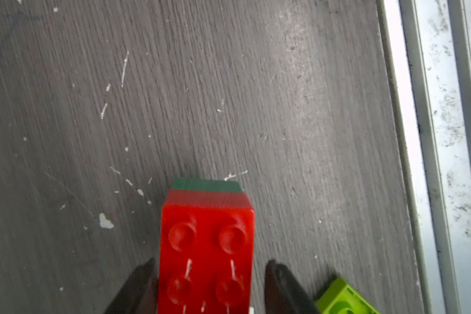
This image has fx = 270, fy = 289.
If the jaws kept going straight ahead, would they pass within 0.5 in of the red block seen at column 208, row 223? Nope
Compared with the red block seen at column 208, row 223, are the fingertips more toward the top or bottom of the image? Bottom
